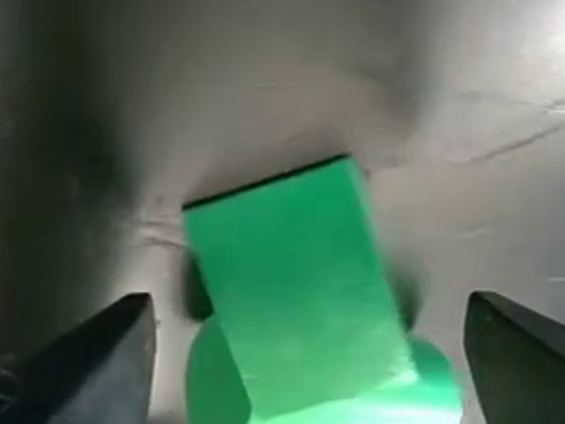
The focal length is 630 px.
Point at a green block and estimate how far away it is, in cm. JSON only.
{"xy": [308, 330], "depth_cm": 10.7}
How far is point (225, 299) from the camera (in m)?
0.110
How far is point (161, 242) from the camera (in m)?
0.127
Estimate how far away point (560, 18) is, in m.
0.095
